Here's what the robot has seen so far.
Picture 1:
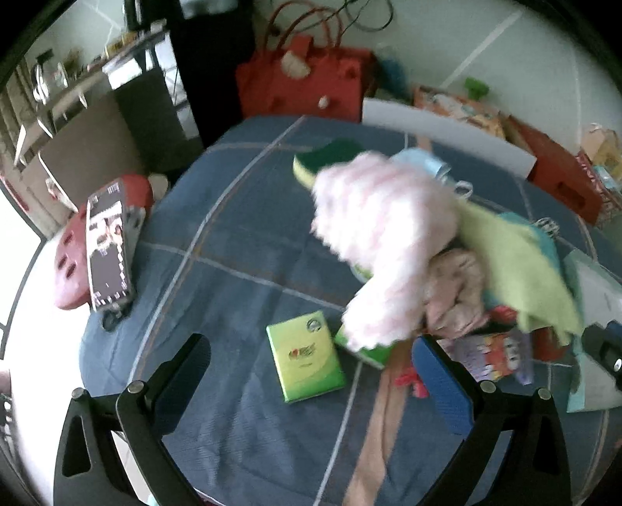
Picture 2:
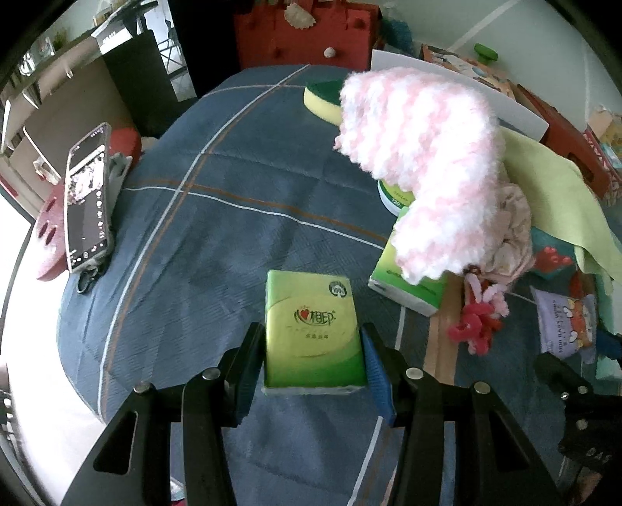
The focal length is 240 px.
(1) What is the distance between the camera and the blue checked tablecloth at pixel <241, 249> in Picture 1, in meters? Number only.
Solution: 0.241
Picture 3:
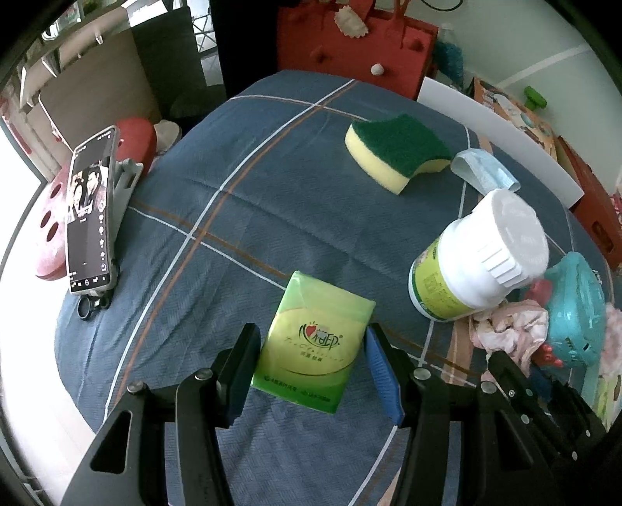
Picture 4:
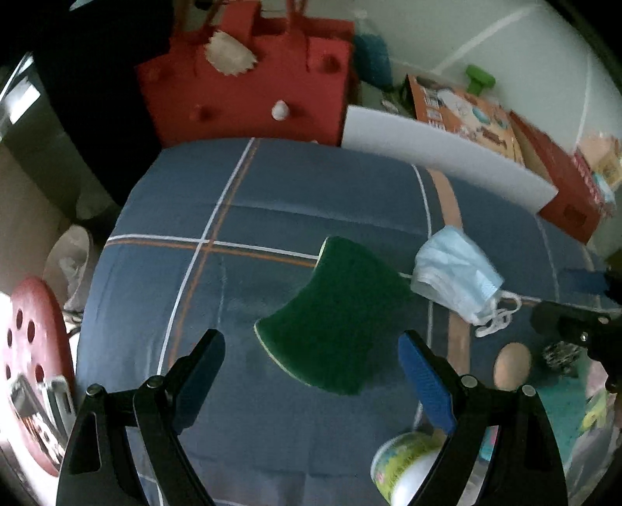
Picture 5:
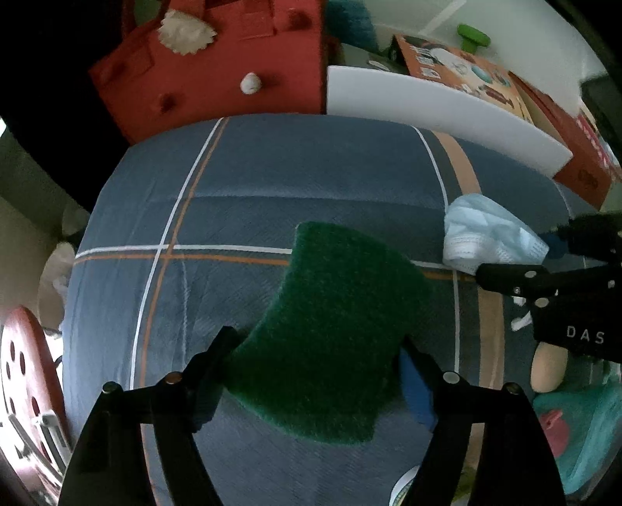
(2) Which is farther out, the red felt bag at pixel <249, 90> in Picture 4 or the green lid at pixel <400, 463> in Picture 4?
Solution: red felt bag
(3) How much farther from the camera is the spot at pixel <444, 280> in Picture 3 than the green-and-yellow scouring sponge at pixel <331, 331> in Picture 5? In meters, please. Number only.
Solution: 0.025
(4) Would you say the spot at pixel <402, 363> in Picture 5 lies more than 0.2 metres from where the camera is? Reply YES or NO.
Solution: NO
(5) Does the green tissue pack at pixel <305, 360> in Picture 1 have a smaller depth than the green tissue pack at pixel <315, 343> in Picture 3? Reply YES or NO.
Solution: NO
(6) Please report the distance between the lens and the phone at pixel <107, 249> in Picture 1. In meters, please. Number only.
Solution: 0.212
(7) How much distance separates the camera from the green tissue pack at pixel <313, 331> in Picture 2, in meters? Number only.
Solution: 0.105
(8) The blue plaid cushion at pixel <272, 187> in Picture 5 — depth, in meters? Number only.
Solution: 0.159
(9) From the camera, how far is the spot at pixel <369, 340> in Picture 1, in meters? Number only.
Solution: 0.142
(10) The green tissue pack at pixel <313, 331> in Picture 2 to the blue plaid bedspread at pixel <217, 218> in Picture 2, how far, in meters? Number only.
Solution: 0.120
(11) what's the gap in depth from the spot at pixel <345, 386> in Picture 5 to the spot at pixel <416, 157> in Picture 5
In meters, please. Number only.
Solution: 0.085
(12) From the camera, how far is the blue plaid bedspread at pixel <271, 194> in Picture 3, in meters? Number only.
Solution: 0.189
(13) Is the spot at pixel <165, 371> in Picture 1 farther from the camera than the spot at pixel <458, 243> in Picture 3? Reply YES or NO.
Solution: NO
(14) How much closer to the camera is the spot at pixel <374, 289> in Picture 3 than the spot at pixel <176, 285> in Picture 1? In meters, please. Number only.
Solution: 0.053
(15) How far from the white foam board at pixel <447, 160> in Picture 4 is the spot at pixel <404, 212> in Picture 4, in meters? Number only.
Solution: 0.140
